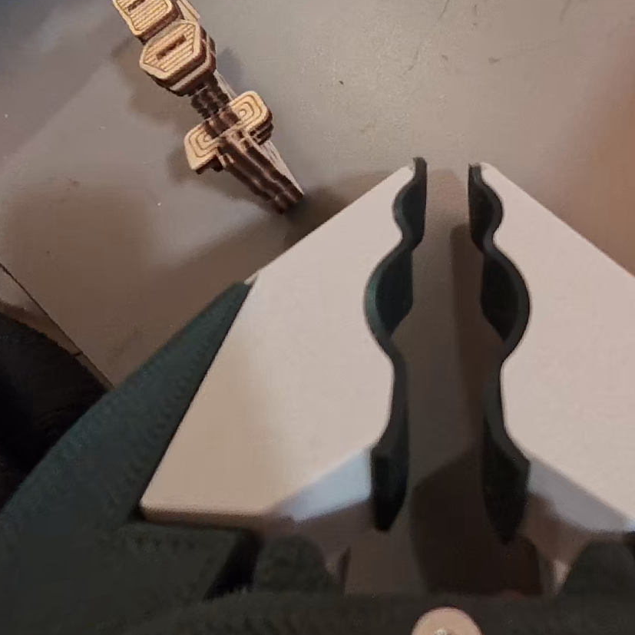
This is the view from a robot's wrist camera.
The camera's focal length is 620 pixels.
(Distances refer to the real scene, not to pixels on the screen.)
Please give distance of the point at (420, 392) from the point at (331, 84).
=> Straight line: 0.100 meters.
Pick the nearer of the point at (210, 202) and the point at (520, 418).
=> The point at (520, 418), I think.
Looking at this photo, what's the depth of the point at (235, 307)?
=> 0.096 meters.
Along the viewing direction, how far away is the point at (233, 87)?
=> 0.208 meters from the camera.
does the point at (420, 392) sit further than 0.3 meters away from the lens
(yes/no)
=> no
